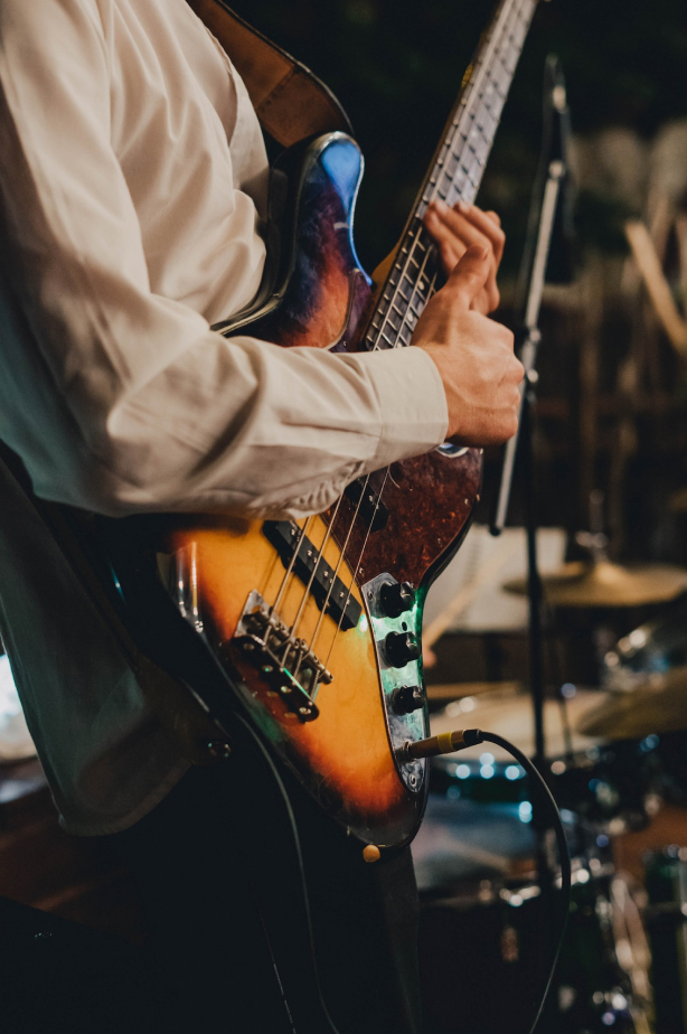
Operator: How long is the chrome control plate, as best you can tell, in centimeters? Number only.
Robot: 16.3
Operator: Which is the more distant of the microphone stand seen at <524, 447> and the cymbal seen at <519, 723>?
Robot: cymbal
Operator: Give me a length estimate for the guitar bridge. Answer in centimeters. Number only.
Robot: 8.4
